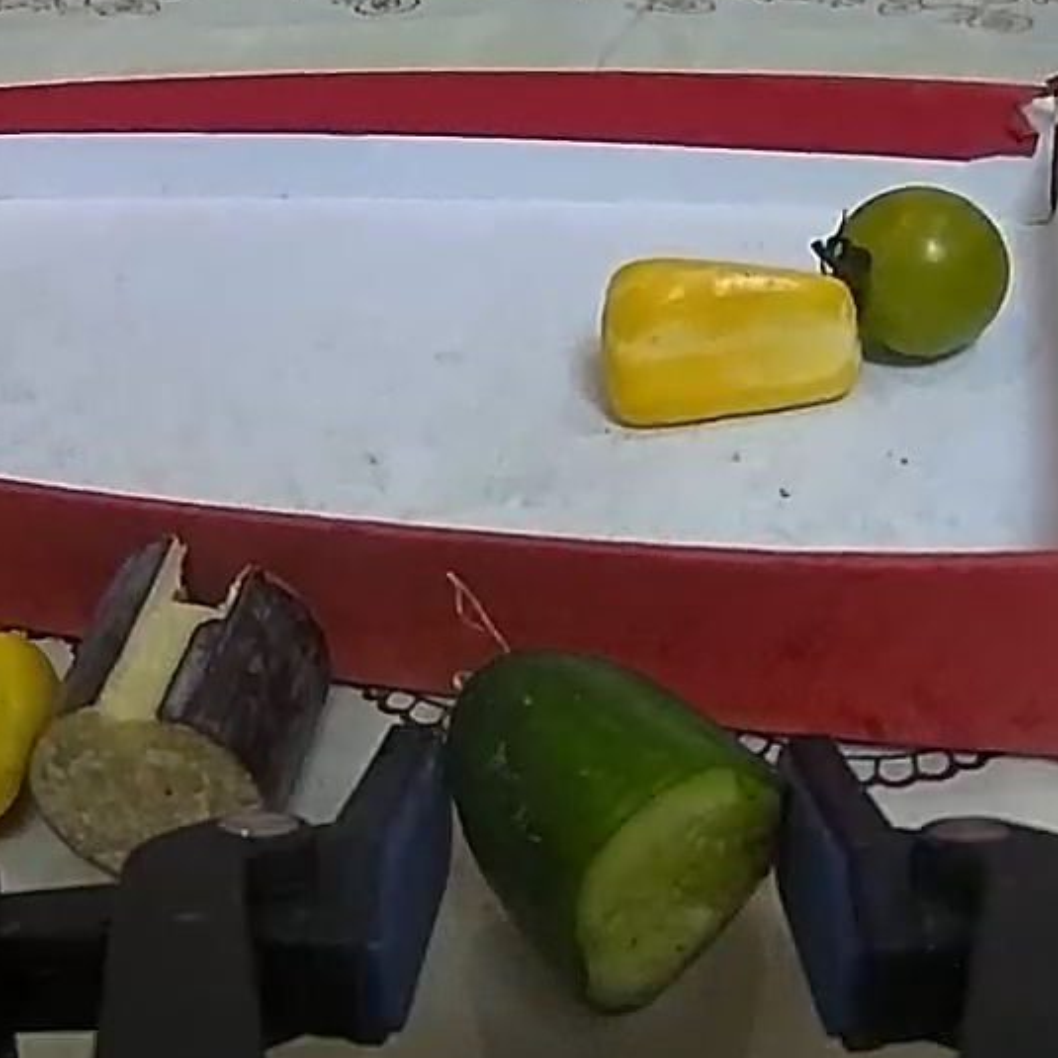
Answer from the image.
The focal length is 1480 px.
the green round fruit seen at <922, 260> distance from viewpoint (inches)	11
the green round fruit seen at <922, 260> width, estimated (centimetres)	3
